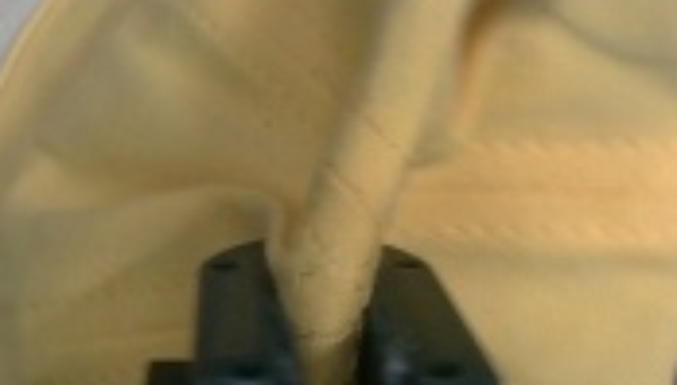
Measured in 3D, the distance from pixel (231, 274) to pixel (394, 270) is 2.1 centimetres.
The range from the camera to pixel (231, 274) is 10.2 centimetres.
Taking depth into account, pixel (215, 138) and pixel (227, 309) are 5.9 centimetres apart.
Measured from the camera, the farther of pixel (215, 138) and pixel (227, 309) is pixel (215, 138).
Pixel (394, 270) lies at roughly 10.7 centimetres from the camera.
